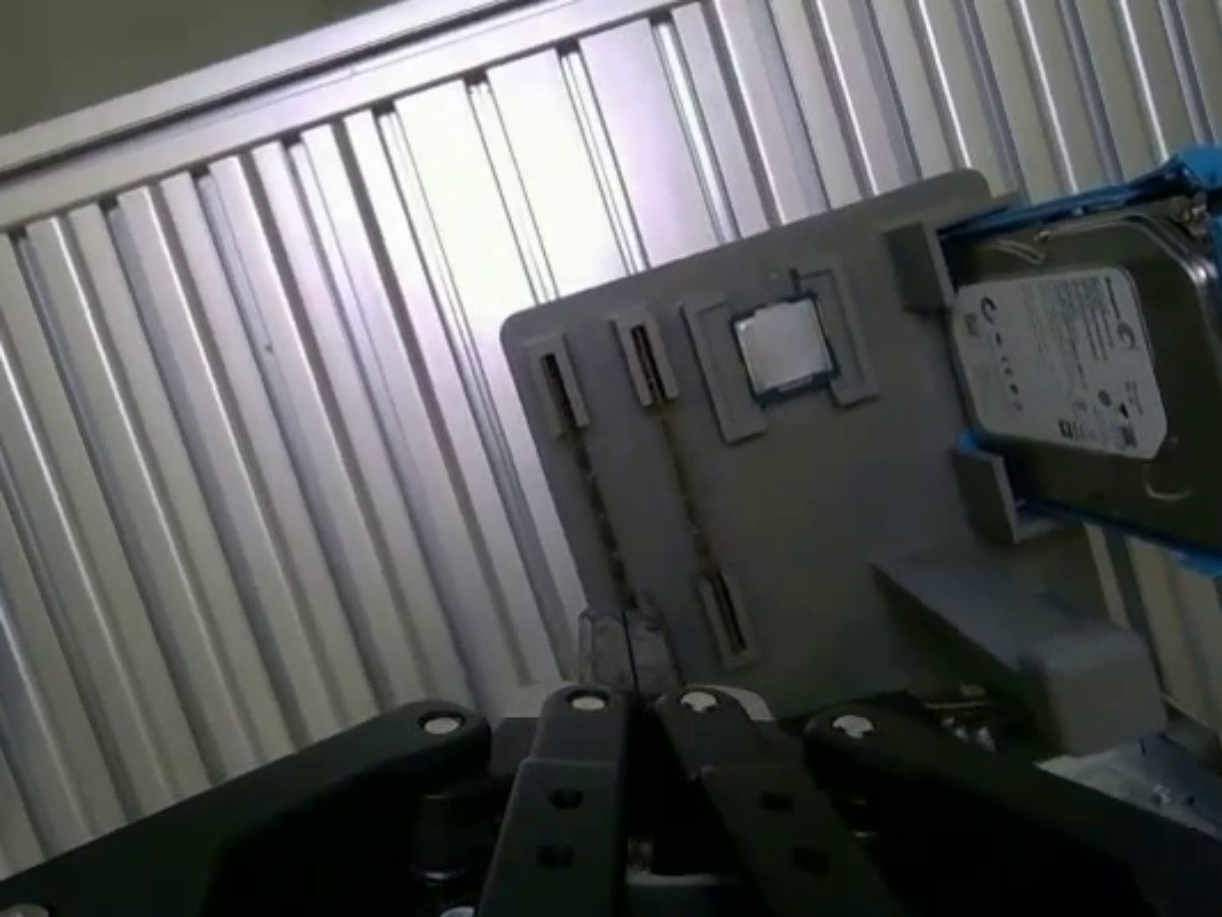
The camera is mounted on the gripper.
Q1. A robot computes the horizontal offset from the small square chip at [780, 349] to the silver hard drive in image pixels, with x increasing rightward. Is that offset positive or negative?
A1. Positive

Q2. Would shoving the silver hard drive leftward bring it closer to the middle of the picture?
A2. Yes

